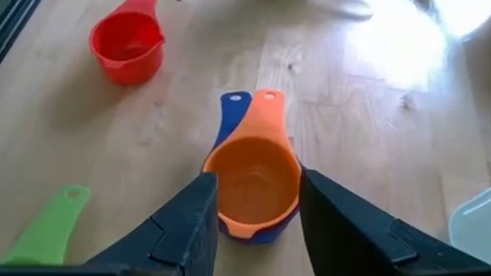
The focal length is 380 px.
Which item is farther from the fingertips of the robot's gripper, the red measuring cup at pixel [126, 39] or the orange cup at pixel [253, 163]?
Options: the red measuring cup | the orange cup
the red measuring cup
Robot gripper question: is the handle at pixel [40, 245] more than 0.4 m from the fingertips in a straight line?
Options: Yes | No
No
